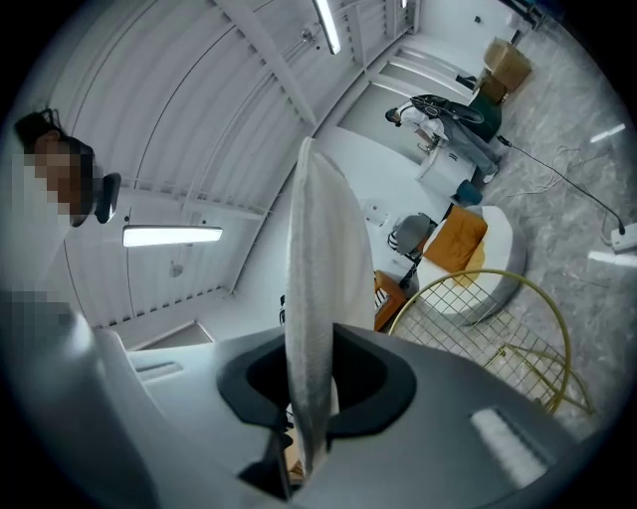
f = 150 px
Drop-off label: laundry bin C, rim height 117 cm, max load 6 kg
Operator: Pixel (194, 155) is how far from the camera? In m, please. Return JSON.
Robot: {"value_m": 1.22}
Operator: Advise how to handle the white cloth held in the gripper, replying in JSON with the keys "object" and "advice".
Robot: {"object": "white cloth", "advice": "Keep a gentle, steady grip and move it slowly so that it doesn't slip, snag or drag on the floor."}
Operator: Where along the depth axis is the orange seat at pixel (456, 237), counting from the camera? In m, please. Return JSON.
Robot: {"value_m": 1.00}
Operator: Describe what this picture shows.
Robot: A fisheye view from a gripper holding a piece of white cloth in a bright room with a gold wire frame, a rounded white piece of furniture with an orange item on it, and people in the background.
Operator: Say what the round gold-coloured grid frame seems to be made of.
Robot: Metal wire, by the look of it
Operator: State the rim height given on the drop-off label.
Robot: The rim height on the label is 117 cm.
